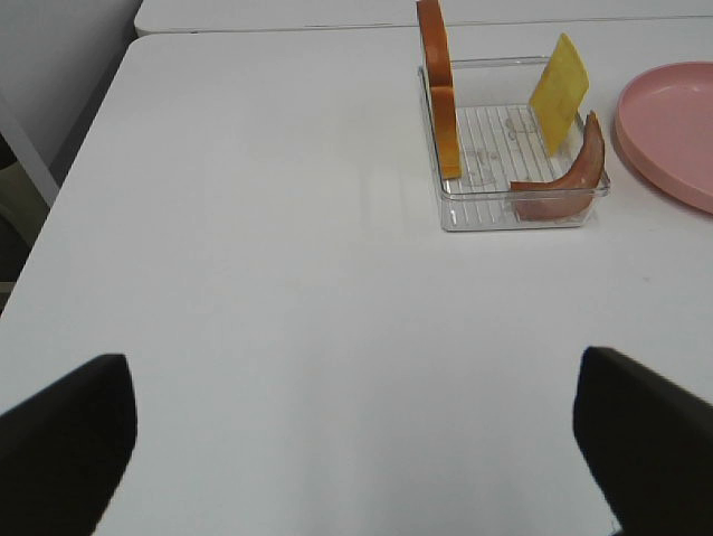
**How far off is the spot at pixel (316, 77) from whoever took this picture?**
61.9cm or so.

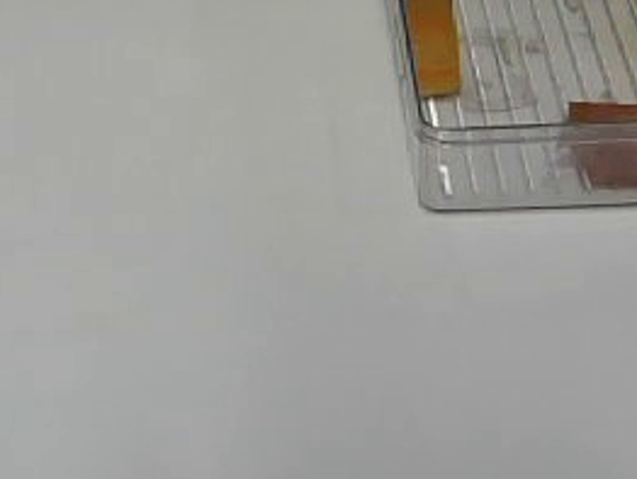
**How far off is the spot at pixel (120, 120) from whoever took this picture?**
50.6cm or so.

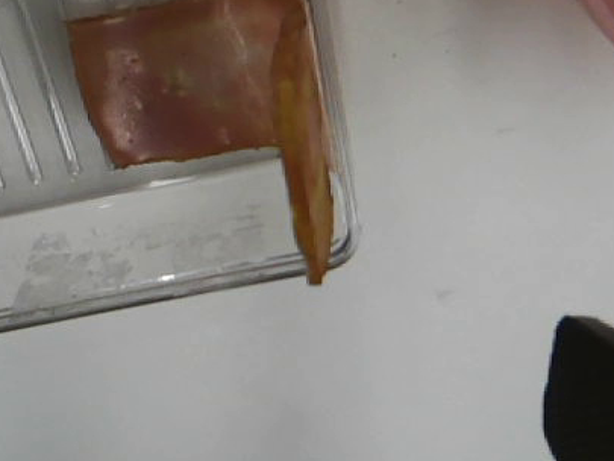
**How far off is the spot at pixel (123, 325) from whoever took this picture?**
22.8cm or so.

